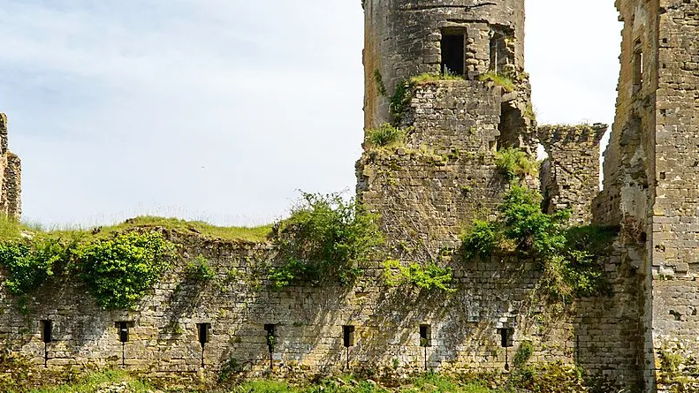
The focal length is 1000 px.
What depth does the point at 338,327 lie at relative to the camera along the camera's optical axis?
1790 cm

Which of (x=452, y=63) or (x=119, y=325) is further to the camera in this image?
(x=452, y=63)

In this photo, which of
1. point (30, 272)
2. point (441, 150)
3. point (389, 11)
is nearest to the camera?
point (30, 272)

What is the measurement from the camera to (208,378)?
17.5 meters

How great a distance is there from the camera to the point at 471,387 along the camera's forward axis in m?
17.7

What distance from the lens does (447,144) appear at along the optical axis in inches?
915

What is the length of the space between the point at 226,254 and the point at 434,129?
732cm

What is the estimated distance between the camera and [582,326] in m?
18.1

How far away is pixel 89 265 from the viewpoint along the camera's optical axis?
1733 cm

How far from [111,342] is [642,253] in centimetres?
946

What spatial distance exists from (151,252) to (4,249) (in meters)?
2.56

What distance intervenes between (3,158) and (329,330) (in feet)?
25.2

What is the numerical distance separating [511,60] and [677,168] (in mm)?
7867

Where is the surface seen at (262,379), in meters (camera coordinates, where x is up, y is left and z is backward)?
(-3.22, 1.53, -17.57)

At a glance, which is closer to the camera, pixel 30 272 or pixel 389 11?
pixel 30 272

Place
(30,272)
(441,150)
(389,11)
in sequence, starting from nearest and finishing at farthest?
1. (30,272)
2. (441,150)
3. (389,11)

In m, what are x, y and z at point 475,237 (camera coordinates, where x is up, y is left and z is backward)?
(-0.73, -2.26, -18.10)

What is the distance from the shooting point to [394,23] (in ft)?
80.1

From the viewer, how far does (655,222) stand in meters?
17.4

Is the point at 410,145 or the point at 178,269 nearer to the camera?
the point at 178,269

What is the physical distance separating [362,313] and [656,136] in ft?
19.6

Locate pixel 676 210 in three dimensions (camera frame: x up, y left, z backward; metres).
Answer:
(-0.23, -5.58, -17.41)

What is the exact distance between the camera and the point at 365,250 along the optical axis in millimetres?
17977
